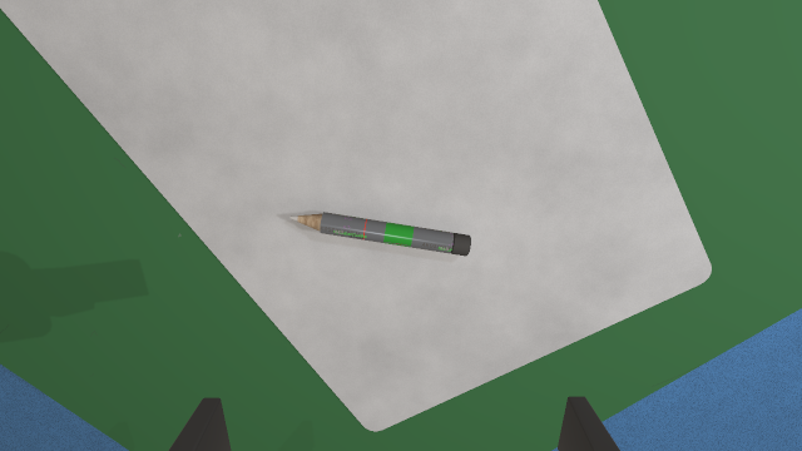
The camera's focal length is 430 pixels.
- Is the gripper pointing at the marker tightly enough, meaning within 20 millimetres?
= yes
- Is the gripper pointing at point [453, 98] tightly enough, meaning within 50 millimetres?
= no
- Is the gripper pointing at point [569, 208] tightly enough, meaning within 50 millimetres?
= no
